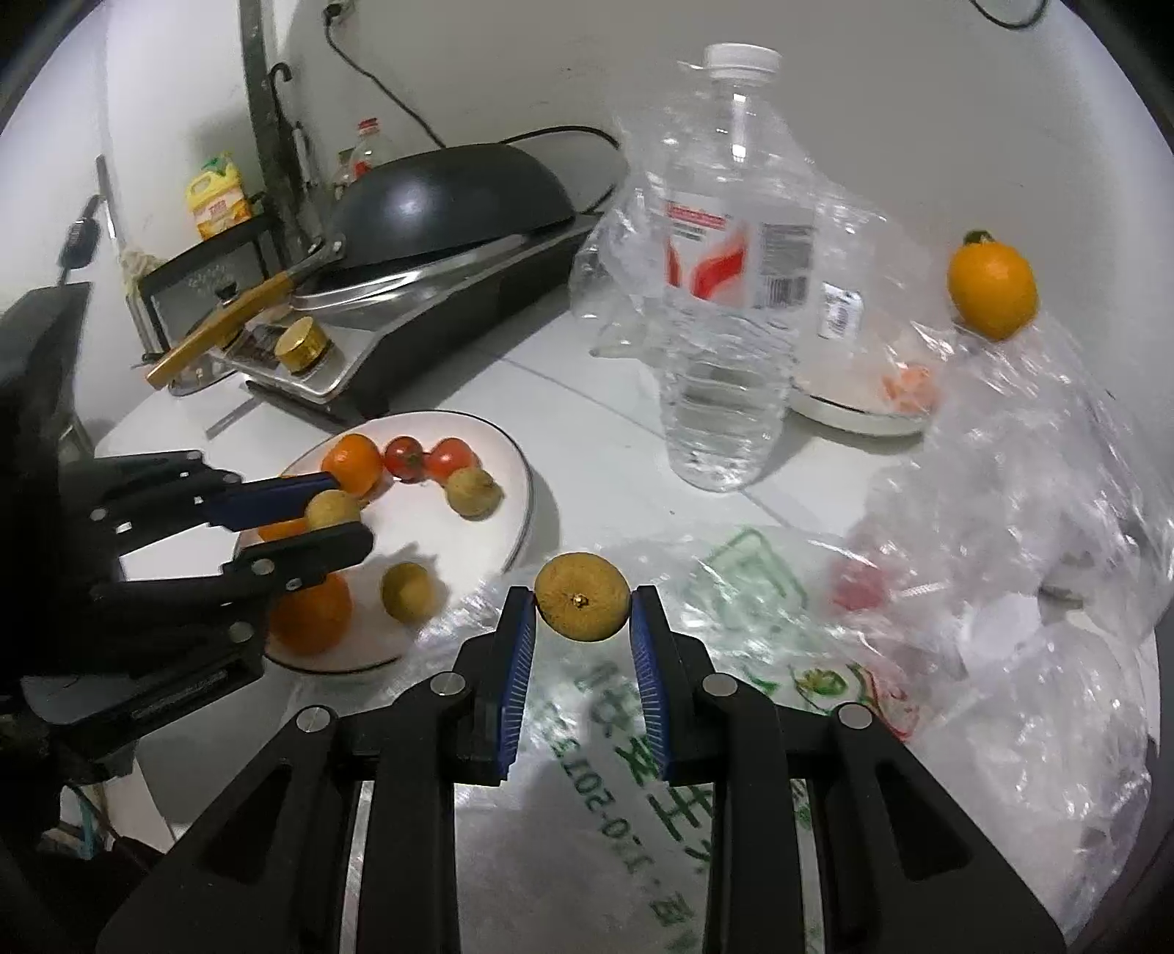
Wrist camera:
If the image were flipped only top to bottom, which side of the small brown-yellow fruit at 580,594 would the orange fruit at 307,621 be on, left or right?
left

Does dragging the orange fruit at 307,621 leftward take it away from the middle of the image?
yes

